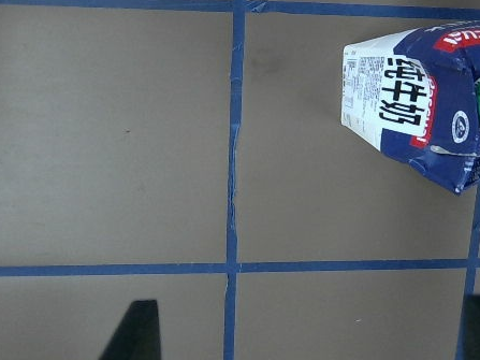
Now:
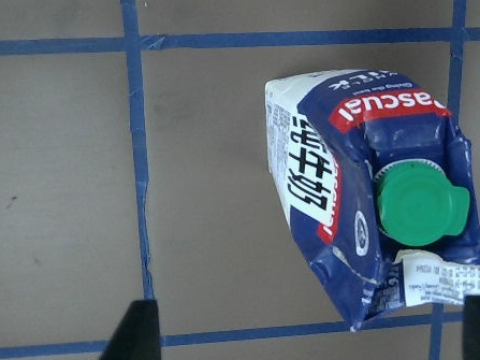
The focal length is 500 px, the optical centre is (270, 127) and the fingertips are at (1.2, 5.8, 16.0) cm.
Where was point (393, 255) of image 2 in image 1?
out of view
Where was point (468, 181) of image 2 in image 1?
out of view
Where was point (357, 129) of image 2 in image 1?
[460, 50]
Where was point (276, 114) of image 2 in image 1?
[363, 64]
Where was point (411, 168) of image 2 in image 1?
out of view
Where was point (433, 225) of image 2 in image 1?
out of view
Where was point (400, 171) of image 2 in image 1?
out of view
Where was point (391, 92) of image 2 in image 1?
out of view
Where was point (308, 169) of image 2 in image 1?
[403, 96]
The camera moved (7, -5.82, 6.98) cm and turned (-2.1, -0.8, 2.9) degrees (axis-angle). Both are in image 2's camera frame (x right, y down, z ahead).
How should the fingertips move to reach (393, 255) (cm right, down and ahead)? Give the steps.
In image 1: out of view, so can't triangulate
Depth by eye ≈ 20.0 cm
Right of the camera = (x - centre x) × depth / focal length = (393 - 270) × 20.0 / 500 = 4.9 cm
Down from the camera = (y - centre y) × depth / focal length = (255 - 127) × 20.0 / 500 = 5.1 cm
Offset = (right, down, depth) - fingertips = (4.9, 5.1, 20.0) - (1.2, 5.8, 16.0) = (3.7, -0.7, 4.0) cm
If I closed now, would that point be between the fingertips? no
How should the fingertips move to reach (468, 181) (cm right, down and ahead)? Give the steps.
In image 1: out of view, so can't triangulate
Depth by eye ≈ 19.3 cm
Right of the camera = (x - centre x) × depth / focal length = (468 - 270) × 19.3 / 500 = 7.6 cm
Down from the camera = (y - centre y) × depth / focal length = (181 - 127) × 19.3 / 500 = 2.1 cm
Offset = (right, down, depth) - fingertips = (7.6, 2.1, 19.3) - (1.2, 5.8, 16.0) = (6.4, -3.7, 3.3) cm
If I closed now, would that point be between the fingertips? no
